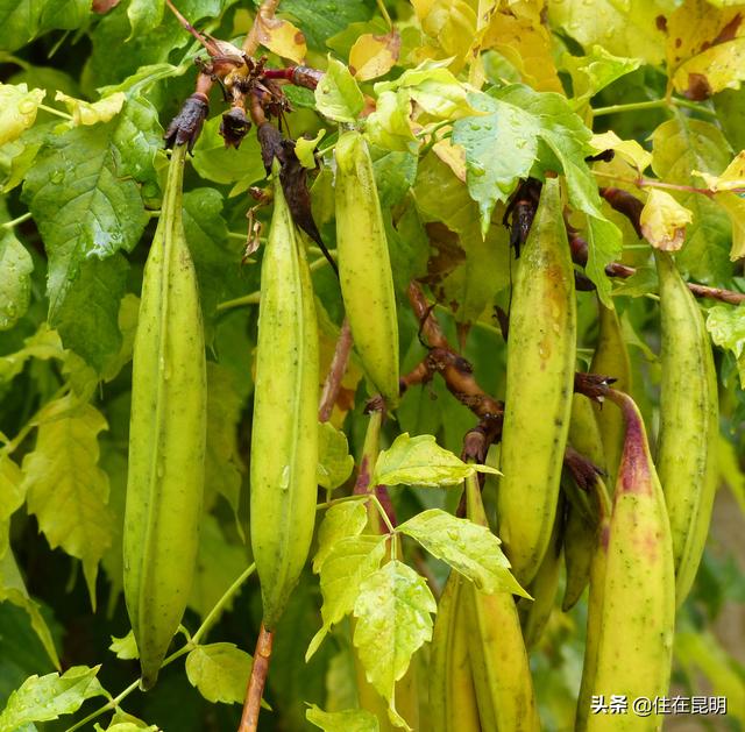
Question: To grasp the leaf @ x=71, y=484, what opening width is needed? (Unit: inches)
Answer: 1.0

Question: How long is it, the leaf @ x=71, y=484? (Unit: inches)
Answer: 2.6

Question: How long is it, the seed pod @ x=165, y=439? (Unit: inches)
Answer: 4.9

Question: What depth does the camera see the leaf @ x=71, y=484 at? (Unit: inches)
Answer: 21.1

